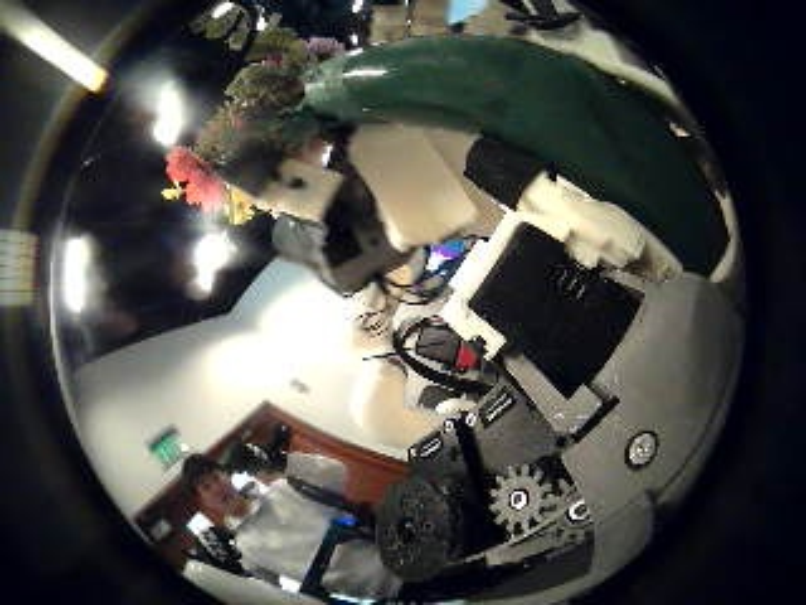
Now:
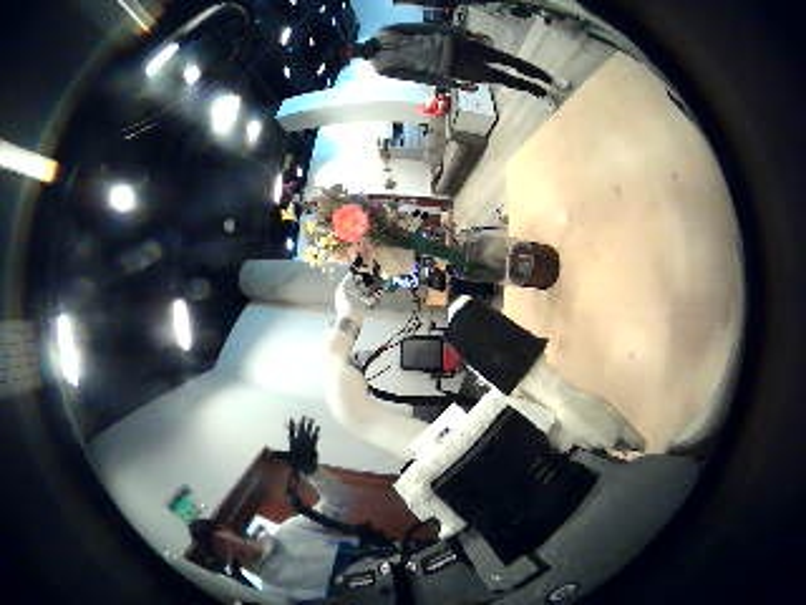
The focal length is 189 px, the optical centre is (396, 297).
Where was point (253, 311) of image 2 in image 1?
[281, 264]
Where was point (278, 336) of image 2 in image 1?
[302, 294]
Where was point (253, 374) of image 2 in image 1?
[270, 325]
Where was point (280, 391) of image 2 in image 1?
[295, 348]
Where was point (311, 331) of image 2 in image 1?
[336, 295]
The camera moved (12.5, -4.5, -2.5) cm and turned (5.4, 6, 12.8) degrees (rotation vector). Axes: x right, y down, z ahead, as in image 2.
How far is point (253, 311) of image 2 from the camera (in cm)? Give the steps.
Same point in image 1: (281, 264)
Lens distortion: too large to triangulate
Depth ≈ 261.6 cm
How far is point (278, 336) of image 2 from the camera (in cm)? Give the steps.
Same point in image 1: (302, 294)
Lens distortion: too large to triangulate
Depth ≈ 230.5 cm
